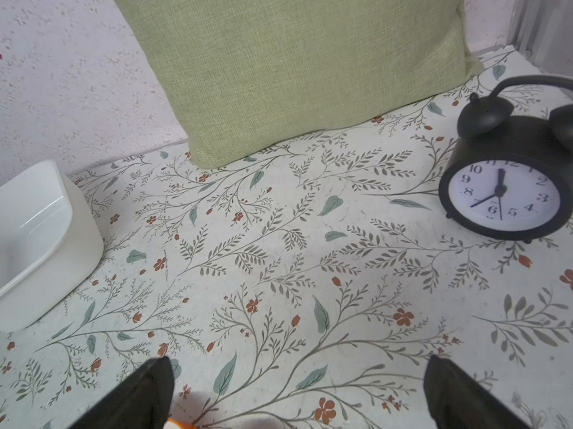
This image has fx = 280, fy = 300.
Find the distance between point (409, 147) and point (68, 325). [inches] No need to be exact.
Point (409, 147) and point (68, 325) sit about 18 inches from each other.
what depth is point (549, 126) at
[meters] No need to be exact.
Point (549, 126) lies at roughly 0.18 meters from the camera.
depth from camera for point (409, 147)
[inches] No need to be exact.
In camera coordinates, point (409, 147) has a depth of 13 inches.
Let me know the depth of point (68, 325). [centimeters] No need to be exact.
In camera coordinates, point (68, 325) has a depth of 33 centimeters.
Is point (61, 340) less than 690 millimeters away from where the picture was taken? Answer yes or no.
Yes.
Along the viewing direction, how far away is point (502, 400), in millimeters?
Measured from the camera, point (502, 400) is 175 millimeters away.
